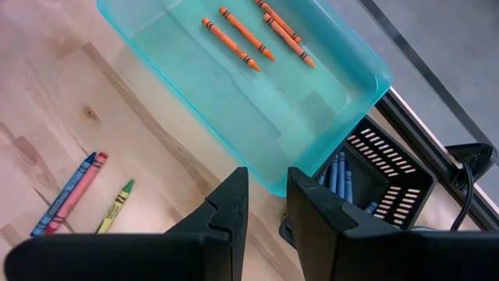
A card covers exactly one half of the image, left or right. Which half must it be if the part of the black basket @ (x=392, y=179) is hidden?

right

For a person standing where the camera is and facing the same way, which hand, left or right, is nearer to the black basket @ (x=392, y=179)?

right

To hold on to the blue crayon @ (x=47, y=214) with a single half-width crop, which side should I cut away, right or left?

right

